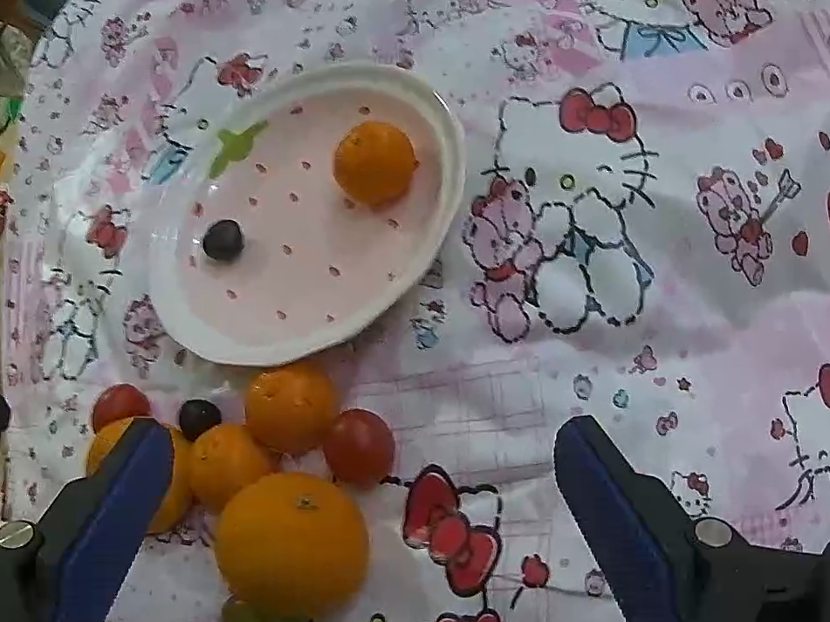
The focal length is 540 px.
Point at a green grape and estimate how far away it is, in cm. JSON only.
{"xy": [259, 621], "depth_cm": 18.8}
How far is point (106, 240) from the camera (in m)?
0.355
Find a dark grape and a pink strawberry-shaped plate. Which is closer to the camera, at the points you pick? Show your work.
Dark grape: at (221, 239), depth ≈ 30.9 cm
Pink strawberry-shaped plate: at (437, 213), depth ≈ 25.6 cm
Compare the depths: 25.6 < 30.9
Closer: pink strawberry-shaped plate
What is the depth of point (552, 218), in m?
0.232
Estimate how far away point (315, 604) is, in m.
0.179
